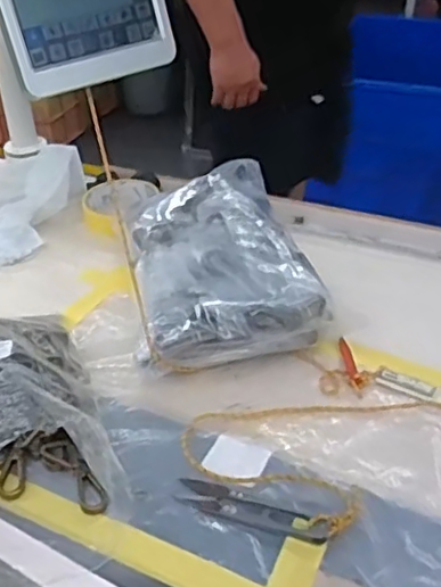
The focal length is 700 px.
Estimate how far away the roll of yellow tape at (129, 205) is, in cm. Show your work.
Edge pixels: (91, 231), (143, 180)
Actual size ≈ 8.1 cm
Apparent size = √((143 - 91)² + (231 - 180)²) = 73 px
Depth = focal length · actual size / apparent size = 700 · 8.1 / 73 = 77.7 cm
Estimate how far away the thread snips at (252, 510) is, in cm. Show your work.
Edge pixels: (177, 480), (330, 531)
Actual size ≈ 10.4 cm
Apparent size = √((330 - 177)² + (531 - 480)²) = 161 px
Depth = focal length · actual size / apparent size = 700 · 10.4 / 161 = 45.2 cm
